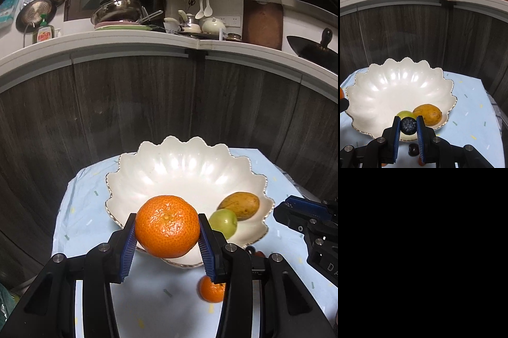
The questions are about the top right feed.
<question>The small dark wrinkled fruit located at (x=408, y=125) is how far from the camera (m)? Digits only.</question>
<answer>0.105</answer>
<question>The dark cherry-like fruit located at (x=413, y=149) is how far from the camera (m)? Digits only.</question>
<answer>0.187</answer>
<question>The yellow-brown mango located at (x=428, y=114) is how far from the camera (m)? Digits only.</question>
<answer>0.216</answer>
